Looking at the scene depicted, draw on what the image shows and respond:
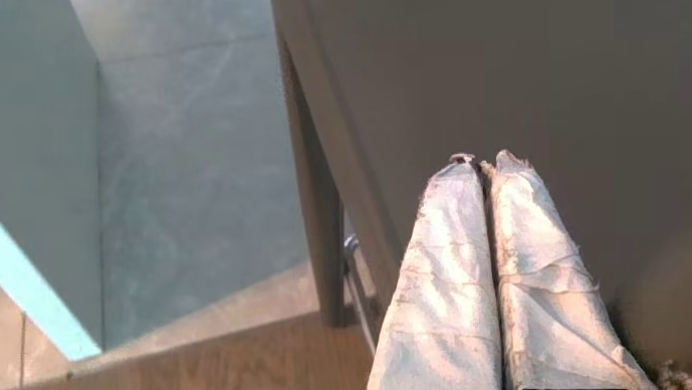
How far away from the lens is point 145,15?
135.3 cm

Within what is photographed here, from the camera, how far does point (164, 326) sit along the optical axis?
36.04 inches

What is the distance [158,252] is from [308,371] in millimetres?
300

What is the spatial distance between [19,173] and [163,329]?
0.893ft

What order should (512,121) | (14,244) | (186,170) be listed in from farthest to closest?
1. (186,170)
2. (14,244)
3. (512,121)

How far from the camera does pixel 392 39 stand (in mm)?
359

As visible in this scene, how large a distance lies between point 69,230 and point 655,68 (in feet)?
2.525

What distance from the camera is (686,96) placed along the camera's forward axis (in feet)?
1.079

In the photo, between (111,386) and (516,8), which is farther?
(111,386)

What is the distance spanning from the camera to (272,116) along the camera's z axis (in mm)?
1165

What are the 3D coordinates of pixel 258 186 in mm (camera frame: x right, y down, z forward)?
(-133, -13, 1063)

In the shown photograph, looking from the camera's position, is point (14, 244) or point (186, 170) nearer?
point (14, 244)

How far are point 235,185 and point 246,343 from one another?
0.282 meters

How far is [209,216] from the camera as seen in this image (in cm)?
103.1

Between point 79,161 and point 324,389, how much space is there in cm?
50.5

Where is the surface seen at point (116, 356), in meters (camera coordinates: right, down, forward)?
(-0.298, 0.213, 0.890)

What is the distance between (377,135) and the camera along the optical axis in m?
0.311

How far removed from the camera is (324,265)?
75.3cm

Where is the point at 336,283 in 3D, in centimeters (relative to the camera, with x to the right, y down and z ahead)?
(-0.8, 10.6, 78.6)

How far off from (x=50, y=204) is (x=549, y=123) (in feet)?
2.323

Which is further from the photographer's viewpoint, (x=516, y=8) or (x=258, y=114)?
(x=258, y=114)

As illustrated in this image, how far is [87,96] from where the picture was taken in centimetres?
115.1

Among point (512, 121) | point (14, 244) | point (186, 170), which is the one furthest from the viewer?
point (186, 170)
